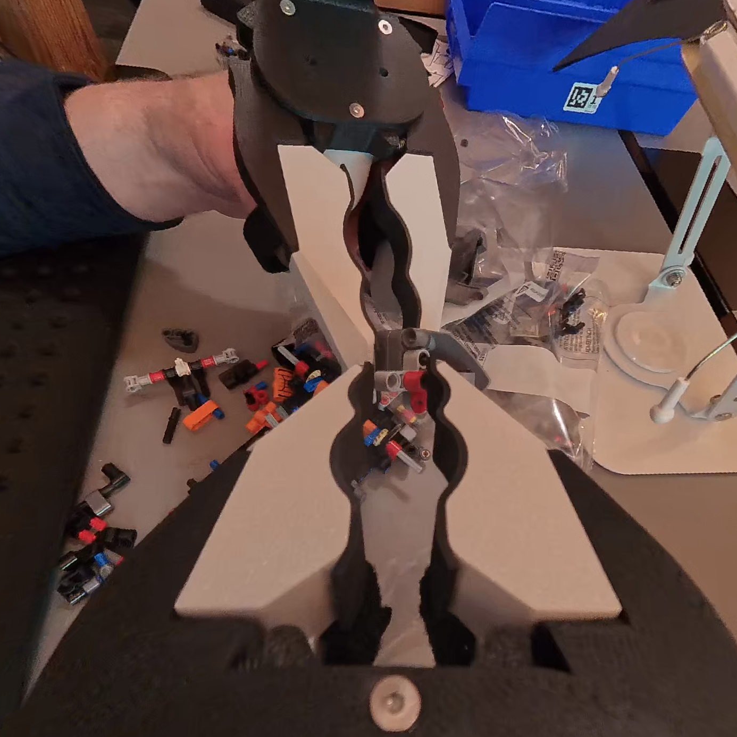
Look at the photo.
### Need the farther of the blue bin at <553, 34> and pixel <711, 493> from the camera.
The blue bin at <553, 34>.

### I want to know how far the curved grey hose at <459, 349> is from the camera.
16.5 cm.

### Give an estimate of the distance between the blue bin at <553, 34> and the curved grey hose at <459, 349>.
46.7 cm.

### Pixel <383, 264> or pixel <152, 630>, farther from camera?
Pixel <383, 264>.

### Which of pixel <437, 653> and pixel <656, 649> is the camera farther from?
Pixel <437, 653>.

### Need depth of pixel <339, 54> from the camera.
18.2 cm.

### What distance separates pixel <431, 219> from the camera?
18.9 cm.

